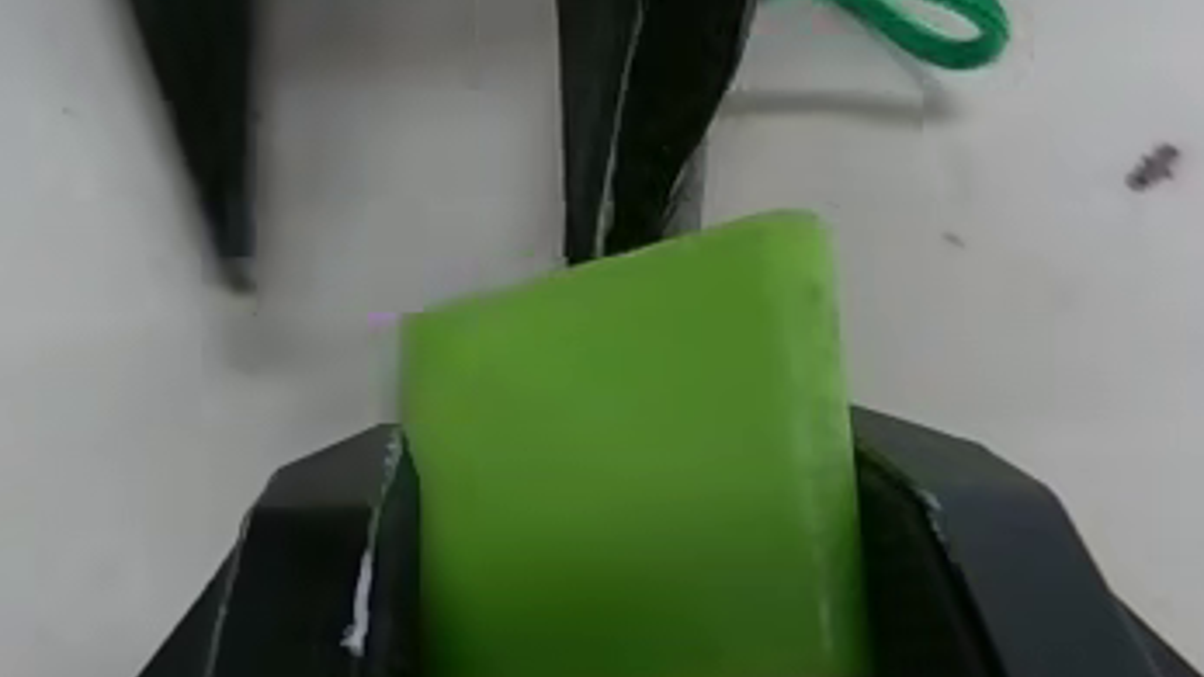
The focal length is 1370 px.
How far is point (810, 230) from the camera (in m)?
0.084
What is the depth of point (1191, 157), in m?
0.125
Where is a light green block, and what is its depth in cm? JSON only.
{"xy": [629, 421], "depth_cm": 8.3}
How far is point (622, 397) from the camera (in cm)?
8.4
